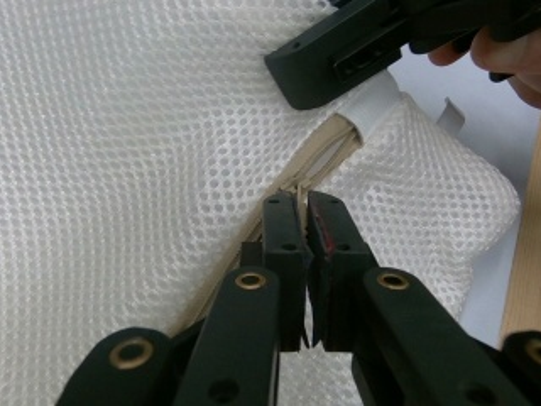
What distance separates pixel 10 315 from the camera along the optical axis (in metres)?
0.12

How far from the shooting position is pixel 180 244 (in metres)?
0.13

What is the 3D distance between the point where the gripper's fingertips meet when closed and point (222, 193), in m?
0.03

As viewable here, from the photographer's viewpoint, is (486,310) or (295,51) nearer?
(295,51)

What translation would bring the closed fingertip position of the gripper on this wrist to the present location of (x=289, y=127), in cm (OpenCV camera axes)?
(0.0, -3.7, 3.0)

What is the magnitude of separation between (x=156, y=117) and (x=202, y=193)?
0.127ft

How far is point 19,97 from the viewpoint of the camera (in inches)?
5.27

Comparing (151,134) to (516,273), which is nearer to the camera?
(151,134)

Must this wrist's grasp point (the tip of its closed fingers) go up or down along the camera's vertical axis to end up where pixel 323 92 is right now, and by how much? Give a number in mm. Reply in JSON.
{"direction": "up", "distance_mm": 47}

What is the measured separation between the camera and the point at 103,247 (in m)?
0.13

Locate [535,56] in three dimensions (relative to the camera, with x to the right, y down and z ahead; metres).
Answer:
(0.092, -0.051, 0.128)

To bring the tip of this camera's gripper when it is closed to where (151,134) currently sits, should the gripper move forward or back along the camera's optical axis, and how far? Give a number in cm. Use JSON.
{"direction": "forward", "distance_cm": 2.8}

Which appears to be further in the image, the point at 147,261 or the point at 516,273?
the point at 516,273

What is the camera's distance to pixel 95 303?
124 millimetres

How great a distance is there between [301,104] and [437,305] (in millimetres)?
91

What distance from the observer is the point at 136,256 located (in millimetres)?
129

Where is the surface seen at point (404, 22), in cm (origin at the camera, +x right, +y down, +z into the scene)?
(4.4, -5.9, 12.0)

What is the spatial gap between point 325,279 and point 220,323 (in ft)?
0.09

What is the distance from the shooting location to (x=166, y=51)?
0.14m

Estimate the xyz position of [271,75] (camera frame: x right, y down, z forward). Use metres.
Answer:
(0.000, -0.049, 0.142)

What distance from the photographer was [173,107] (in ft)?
0.46

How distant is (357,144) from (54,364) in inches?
5.12

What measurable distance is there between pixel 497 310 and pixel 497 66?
12.4 centimetres

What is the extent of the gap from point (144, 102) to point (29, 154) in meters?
0.05

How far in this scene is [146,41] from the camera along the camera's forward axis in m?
0.14
